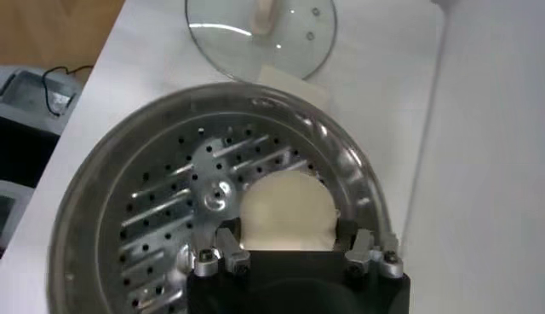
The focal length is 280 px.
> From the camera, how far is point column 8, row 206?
Roughly 84.1 cm.
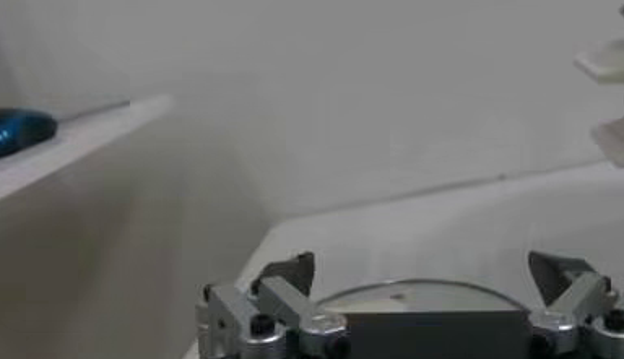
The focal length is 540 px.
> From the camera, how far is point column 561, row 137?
Roughly 66.1 cm.
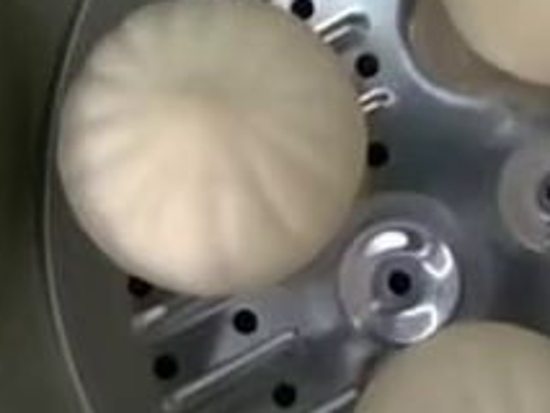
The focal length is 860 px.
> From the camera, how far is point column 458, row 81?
Roughly 23.7 cm.
